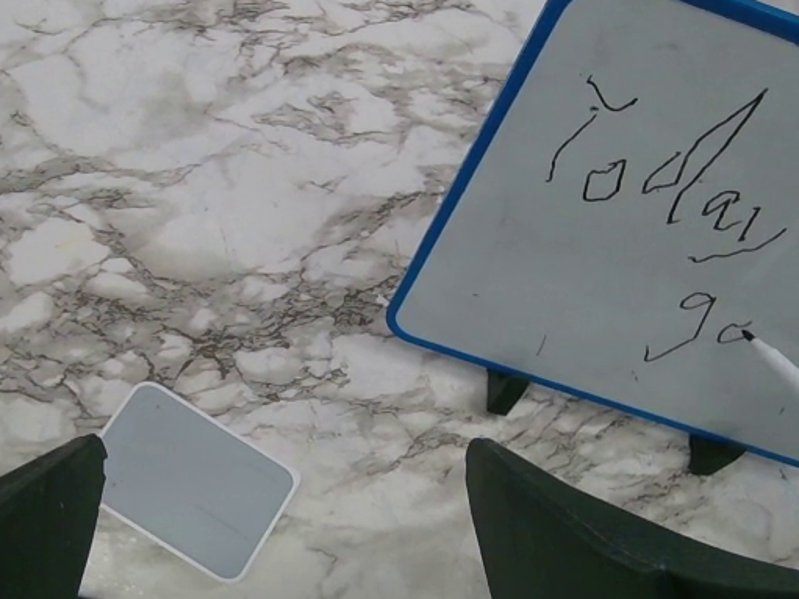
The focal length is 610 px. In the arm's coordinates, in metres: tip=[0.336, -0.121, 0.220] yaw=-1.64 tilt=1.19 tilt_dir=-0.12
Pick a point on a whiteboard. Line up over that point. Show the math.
Whiteboard: pixel (621, 222)
Spot straight below the gripper: (249, 516)
Gap right in the image ≈ 0.152 m
Gap up in the image ≈ 0.117 m
Image right, in the arm's axes = (cos(yaw), sin(yaw)) = (cos(-1.64), sin(-1.64)) = (-0.069, -0.998)
Image up, in the arm's axes = (-sin(yaw), cos(yaw)) = (0.998, -0.069)
Move = gap right * image right + gap up * image up = 0.152 * (-0.069, -0.998) + 0.117 * (0.998, -0.069) = (0.106, -0.160) m
New position = tip + move = (0.336, -0.121) + (0.106, -0.160) = (0.442, -0.281) m
Length of the move = sqrt(0.106^2 + (-0.160)^2) = 0.192 m
Lined up to begin with (within 0.02 m)? 0.192 >= 0.02, so no
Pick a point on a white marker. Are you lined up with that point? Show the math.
White marker: pixel (770, 352)
Spot straight below the gripper: (249, 516)
Gap right in the image ≈ 0.255 m
Gap up in the image ≈ 0.077 m
Image right, in the arm's axes = (cos(yaw), sin(yaw)) = (cos(-1.64), sin(-1.64)) = (-0.069, -0.998)
Image up, in the arm's axes = (-sin(yaw), cos(yaw)) = (0.998, -0.069)
Move = gap right * image right + gap up * image up = 0.255 * (-0.069, -0.998) + 0.077 * (0.998, -0.069) = (0.059, -0.260) m
New position = tip + move = (0.336, -0.121) + (0.059, -0.260) = (0.395, -0.381) m
Length of the move = sqrt(0.059^2 + (-0.260)^2) = 0.267 m
Lined up (within 0.02 m)? 0.267 >= 0.02, so no
